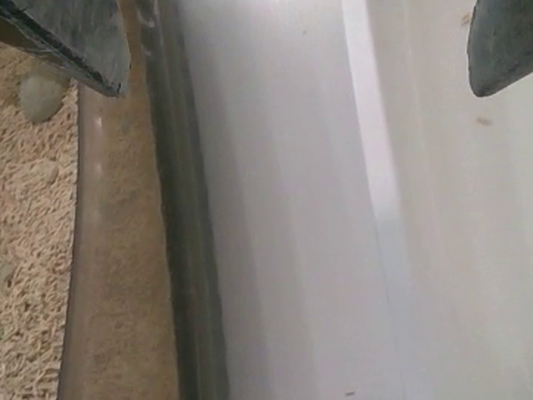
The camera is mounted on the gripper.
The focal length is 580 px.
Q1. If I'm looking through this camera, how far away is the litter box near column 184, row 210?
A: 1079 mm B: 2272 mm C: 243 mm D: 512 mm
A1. C

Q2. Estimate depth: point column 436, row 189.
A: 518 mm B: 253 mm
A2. B

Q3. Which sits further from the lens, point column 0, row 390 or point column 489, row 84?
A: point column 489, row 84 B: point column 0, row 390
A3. B

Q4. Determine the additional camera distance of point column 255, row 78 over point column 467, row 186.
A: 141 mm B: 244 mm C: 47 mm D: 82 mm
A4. C

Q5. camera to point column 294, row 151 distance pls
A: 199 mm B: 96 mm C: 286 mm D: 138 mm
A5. C

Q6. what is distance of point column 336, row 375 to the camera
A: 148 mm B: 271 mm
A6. B

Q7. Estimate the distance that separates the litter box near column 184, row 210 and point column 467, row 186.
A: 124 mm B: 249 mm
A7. A

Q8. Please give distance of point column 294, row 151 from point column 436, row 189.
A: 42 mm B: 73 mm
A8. B

